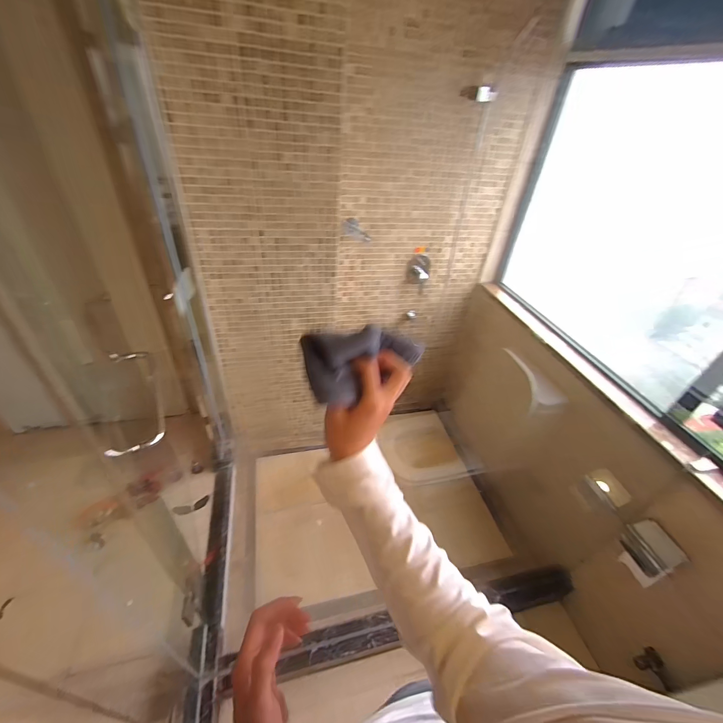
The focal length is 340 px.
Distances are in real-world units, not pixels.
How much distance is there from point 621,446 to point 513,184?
1113 mm

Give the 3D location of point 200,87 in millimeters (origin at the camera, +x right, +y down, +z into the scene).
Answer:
(-443, -755, 927)

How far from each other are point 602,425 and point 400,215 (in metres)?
1.09

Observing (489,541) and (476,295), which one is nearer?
(489,541)

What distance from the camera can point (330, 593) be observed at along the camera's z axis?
1271 millimetres

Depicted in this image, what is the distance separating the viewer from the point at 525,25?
41.19 inches

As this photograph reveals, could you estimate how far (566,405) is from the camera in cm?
113.5

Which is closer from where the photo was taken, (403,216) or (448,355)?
(403,216)

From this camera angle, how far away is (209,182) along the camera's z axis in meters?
1.07

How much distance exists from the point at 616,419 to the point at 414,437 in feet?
2.78

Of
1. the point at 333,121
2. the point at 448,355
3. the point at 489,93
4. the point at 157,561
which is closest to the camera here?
the point at 333,121

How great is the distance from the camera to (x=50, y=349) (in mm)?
1146

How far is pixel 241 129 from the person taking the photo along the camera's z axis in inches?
39.83

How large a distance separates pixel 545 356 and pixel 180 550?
167.7 cm

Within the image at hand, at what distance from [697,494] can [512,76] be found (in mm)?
1421

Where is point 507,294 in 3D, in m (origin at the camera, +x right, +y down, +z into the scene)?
(0.684, -0.313, 1.577)

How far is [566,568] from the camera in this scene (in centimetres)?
128.4

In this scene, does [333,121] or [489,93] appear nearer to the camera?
[333,121]

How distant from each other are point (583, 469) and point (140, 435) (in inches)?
68.62

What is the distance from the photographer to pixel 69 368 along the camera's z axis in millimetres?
1220

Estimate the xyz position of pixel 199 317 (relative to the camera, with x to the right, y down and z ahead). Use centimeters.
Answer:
(-64.0, -17.3, 133.0)

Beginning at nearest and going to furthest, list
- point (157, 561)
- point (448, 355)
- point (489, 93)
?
point (489, 93)
point (157, 561)
point (448, 355)

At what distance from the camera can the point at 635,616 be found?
108.3 centimetres
